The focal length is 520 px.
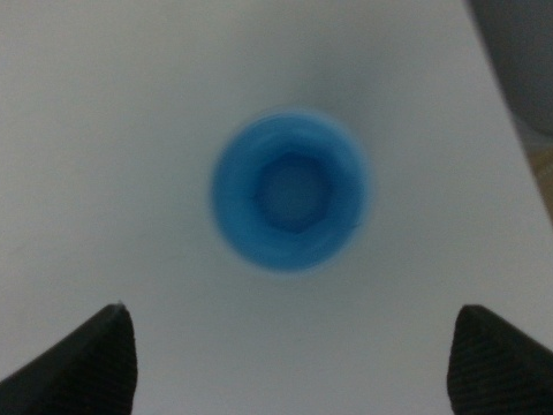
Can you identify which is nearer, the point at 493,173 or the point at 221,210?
the point at 221,210

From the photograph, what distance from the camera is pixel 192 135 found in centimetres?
30.6

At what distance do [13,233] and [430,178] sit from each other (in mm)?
249

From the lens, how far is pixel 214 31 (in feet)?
1.007

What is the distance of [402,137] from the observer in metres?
0.301

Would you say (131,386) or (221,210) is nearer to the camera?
(131,386)

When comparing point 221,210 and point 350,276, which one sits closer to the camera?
point 221,210

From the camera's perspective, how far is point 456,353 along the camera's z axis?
0.382ft

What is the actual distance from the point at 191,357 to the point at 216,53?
7.08 inches

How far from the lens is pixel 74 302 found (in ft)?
1.010

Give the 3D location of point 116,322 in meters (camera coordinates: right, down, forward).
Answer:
(-0.033, 0.023, 0.105)

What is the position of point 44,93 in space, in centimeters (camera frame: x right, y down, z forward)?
(-14.0, -6.9, 31.1)

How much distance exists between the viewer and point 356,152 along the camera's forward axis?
0.991ft

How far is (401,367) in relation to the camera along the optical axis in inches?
11.77

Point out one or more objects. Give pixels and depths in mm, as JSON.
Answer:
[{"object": "cup", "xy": [289, 191], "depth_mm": 300}]

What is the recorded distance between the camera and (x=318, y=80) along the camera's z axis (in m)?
0.304

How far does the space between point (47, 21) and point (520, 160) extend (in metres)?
0.288

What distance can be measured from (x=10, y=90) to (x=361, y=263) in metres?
0.234
